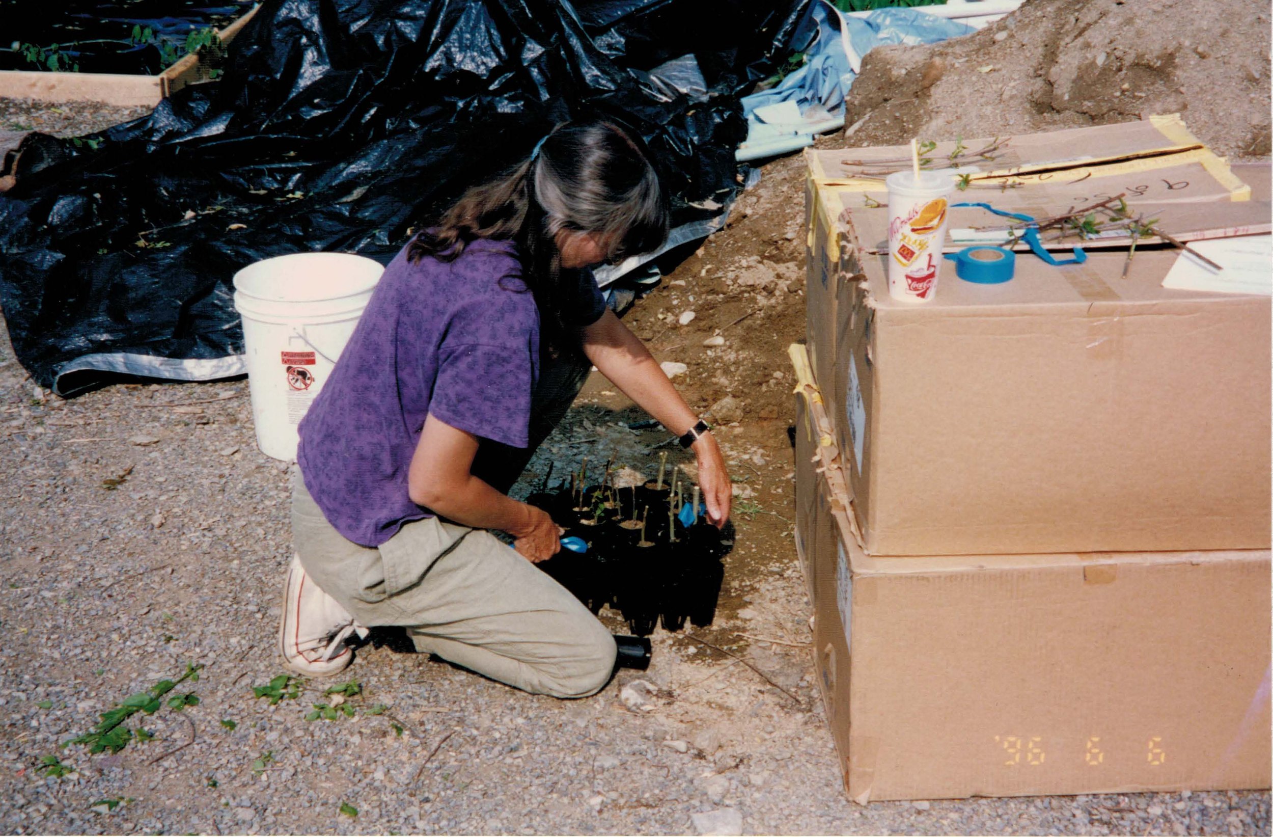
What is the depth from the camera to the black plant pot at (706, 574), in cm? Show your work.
Edge pixels: (709, 524), (705, 627)
Physical size across the view ~ 26.6 cm
Size in pixels = sqrt((709 - 705)**2 + (627 - 524)**2) = 103 px
Focal length ~ 1000 px
Distance = focal length * physical size / size in pixels = 1000 * 26.6 / 103 = 258.3 cm
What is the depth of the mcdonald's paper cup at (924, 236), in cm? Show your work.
Edge pixels: (923, 171), (923, 301)
Physical size across the view ~ 20.7 cm
Size in pixels = 301 - 171 = 130 px
Distance = focal length * physical size / size in pixels = 1000 * 20.7 / 130 = 159.2 cm
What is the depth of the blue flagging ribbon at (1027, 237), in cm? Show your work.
Edge pixels: (953, 204), (1086, 258)
Physical size across the view ~ 25.7 cm
Size in pixels = sqrt((1086 - 953)**2 + (258 - 204)**2) = 144 px
Distance = focal length * physical size / size in pixels = 1000 * 25.7 / 144 = 178.5 cm
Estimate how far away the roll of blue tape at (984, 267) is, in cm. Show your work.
Edge pixels: (945, 256), (1015, 256)
Physical size across the view ~ 11.9 cm
Size in pixels = 1015 - 945 = 70 px
Distance = focal length * physical size / size in pixels = 1000 * 11.9 / 70 = 170.0 cm
